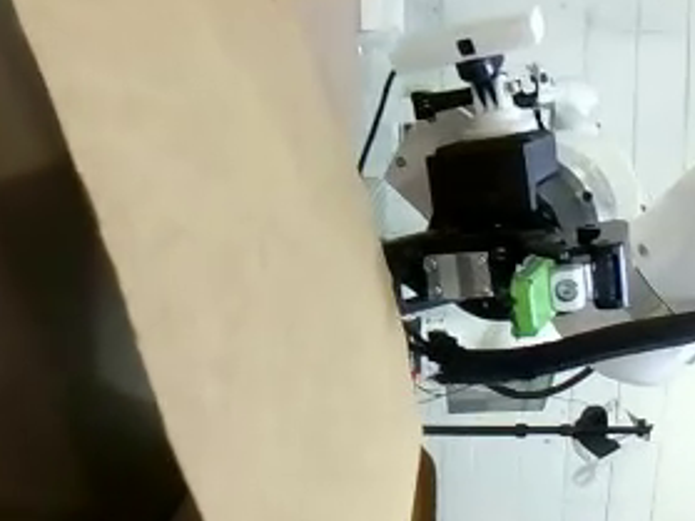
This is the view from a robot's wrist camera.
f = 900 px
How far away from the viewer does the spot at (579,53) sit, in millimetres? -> approximately 2975 millimetres
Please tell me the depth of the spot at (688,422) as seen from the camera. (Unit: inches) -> approximately 129.9 inches
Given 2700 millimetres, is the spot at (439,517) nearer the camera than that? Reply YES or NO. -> NO
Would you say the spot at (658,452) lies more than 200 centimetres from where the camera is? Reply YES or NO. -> YES
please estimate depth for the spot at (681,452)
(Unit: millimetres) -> approximately 3340 millimetres
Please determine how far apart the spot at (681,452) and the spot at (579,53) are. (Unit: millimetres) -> approximately 1586 millimetres
